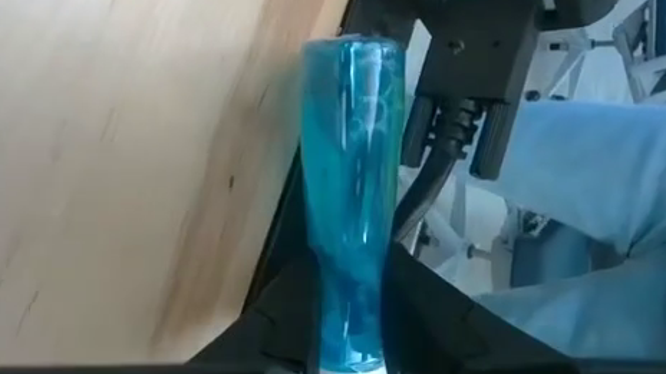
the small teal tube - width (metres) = 0.016
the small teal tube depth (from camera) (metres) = 0.077
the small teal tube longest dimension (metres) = 0.063
